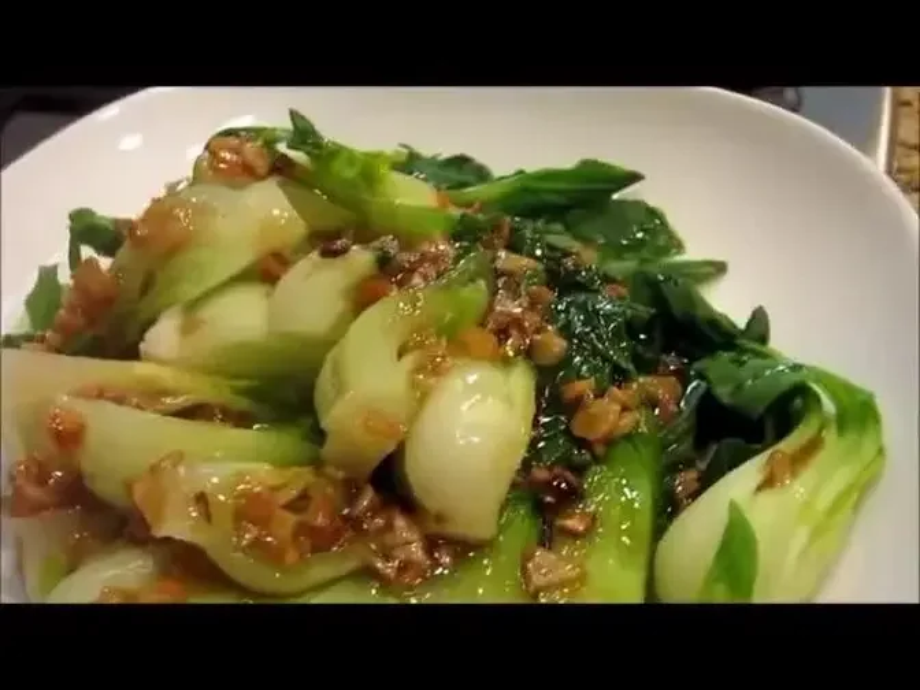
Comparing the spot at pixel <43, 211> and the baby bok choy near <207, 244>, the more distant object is the spot at pixel <43, 211>.
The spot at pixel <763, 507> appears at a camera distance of 50.7 centimetres.
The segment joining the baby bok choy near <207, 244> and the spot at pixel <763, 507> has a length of 17.0 centimetres.
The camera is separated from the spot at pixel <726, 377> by 54.6 centimetres.
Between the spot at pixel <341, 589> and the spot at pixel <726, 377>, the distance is 12.8 centimetres.
